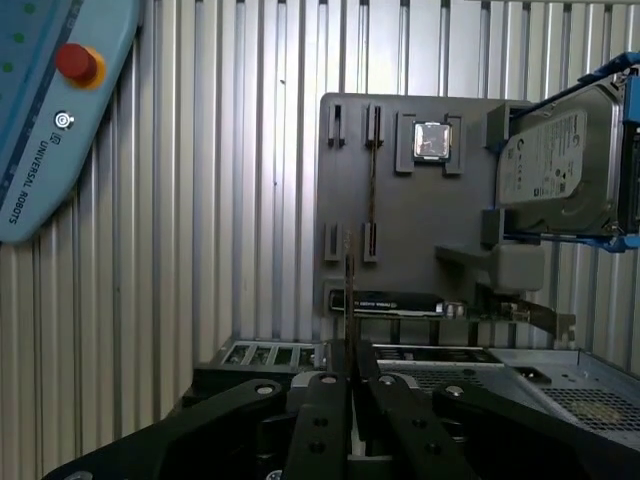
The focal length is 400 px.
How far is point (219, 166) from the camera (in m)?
0.379
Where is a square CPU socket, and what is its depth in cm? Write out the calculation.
Position in the image: (432, 135)
Edges: (432, 122), (432, 161)
Apparent span = 161 - 122 = 39 px
Real span ~ 3.5 cm
Distance = focal length * real span / apparent span = 400 * 3.5 / 39 = 35.9 cm
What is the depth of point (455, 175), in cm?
37.3
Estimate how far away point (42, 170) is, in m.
0.345
